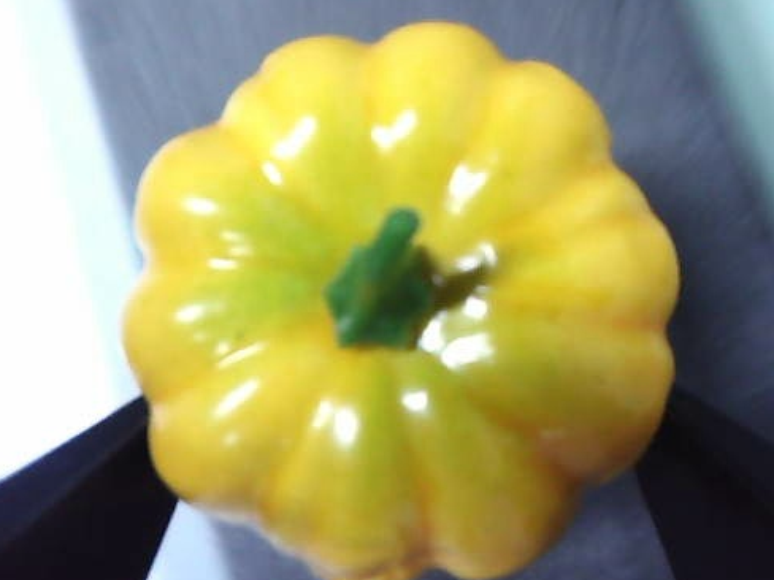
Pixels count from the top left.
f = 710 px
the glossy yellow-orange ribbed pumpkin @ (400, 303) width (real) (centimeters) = 8
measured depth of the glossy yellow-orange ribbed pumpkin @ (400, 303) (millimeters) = 90
